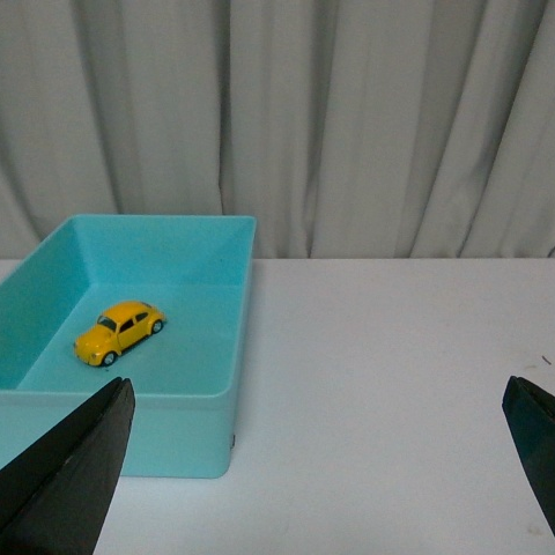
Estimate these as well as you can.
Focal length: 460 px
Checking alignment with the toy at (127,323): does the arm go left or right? left
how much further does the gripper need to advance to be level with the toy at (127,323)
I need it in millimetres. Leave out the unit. 309
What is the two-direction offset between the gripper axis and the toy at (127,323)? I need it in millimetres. left 153 / down 199
